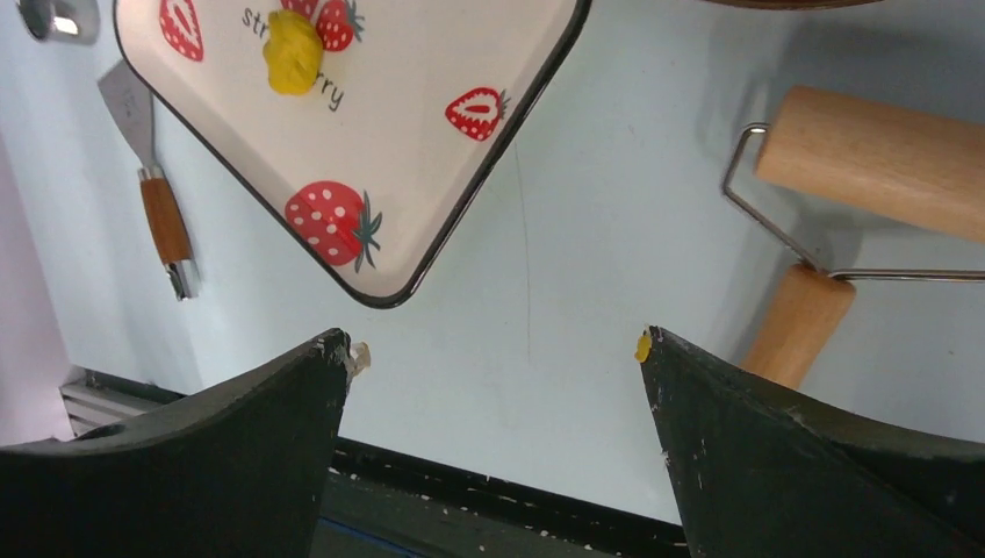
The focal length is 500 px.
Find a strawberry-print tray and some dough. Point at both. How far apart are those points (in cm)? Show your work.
Strawberry-print tray: at (364, 157), depth ~ 34.2 cm
Dough: at (292, 49), depth ~ 31.9 cm
Offset across the image ~ 7.6 cm
Depth offset = 34.2 - 31.9 = 2.3 cm
Straight-line distance = sqrt(offset across the image**2 + depth offset**2) = sqrt(7.6**2 + 2.3**2) = 7.9 cm
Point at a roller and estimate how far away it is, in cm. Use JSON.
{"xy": [881, 157], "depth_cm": 18.9}
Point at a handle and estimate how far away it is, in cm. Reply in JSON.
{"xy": [812, 302], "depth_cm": 22.0}
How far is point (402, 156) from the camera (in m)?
0.33
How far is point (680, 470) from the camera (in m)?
0.12
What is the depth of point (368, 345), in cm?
38.7
